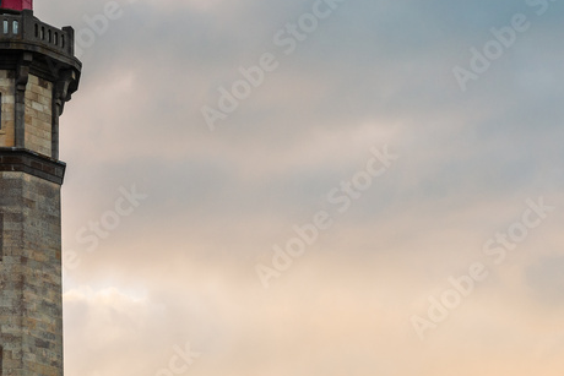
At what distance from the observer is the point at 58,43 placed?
248ft

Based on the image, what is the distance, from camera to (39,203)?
73123 mm

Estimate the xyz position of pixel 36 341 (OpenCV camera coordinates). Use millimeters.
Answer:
(-8740, 5448, 71092)

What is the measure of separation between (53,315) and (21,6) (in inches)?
494

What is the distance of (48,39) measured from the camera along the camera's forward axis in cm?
7520

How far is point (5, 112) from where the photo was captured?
7380 centimetres

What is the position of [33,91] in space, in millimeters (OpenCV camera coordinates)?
(-9243, -3613, 74679)

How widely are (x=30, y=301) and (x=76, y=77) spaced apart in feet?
31.9

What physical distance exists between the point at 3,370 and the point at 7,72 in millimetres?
11517

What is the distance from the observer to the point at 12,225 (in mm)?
72056

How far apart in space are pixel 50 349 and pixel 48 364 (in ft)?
1.89

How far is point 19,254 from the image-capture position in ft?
236

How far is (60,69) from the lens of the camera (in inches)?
2970

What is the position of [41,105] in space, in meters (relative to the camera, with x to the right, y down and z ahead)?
(-8.98, -3.07, 74.80)

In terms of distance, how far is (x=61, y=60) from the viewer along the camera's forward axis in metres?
75.3

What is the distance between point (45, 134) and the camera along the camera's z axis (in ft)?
245
